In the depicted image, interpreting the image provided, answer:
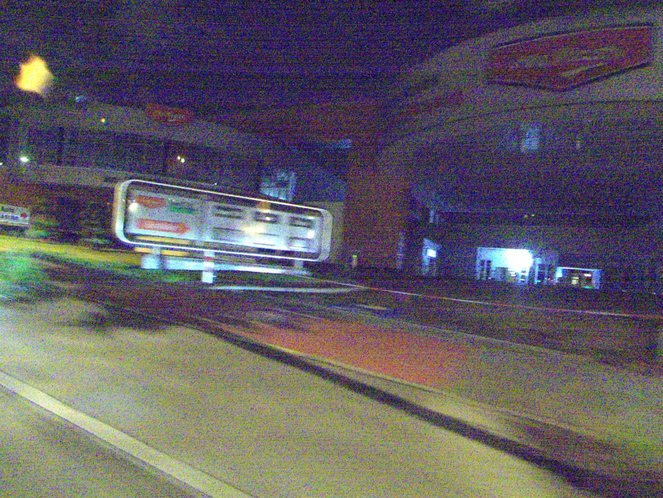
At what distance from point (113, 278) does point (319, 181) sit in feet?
132

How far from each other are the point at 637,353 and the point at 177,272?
41.6ft

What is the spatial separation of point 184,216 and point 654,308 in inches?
744

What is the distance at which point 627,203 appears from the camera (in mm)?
47955

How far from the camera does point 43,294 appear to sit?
7.79 metres

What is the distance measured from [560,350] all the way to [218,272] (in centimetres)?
1075

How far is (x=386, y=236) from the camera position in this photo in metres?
42.6

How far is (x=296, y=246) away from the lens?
16635mm

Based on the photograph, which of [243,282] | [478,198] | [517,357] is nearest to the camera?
[517,357]

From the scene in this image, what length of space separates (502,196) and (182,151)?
121 ft

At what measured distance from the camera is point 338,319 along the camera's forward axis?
346 inches

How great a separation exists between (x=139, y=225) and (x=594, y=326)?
559 inches

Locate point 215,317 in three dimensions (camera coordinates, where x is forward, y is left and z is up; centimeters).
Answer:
(736, 213, -120)

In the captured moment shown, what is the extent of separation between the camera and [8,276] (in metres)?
8.44

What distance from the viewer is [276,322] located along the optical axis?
24.9 feet

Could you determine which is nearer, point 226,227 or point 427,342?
point 427,342

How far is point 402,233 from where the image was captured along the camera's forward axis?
42.7m

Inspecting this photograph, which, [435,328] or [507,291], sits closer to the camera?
[435,328]

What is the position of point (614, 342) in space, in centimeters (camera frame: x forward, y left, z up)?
(931, -628, -199)

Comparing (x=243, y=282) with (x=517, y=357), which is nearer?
(x=517, y=357)

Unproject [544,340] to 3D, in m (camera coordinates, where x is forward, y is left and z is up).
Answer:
(8.84, -4.51, -1.86)

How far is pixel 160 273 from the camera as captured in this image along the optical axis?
13.4m

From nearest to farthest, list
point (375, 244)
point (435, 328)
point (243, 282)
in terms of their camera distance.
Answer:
point (435, 328) < point (243, 282) < point (375, 244)
